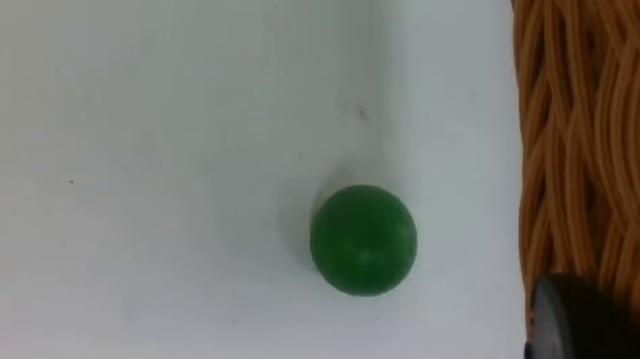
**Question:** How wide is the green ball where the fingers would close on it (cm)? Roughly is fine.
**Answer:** 4

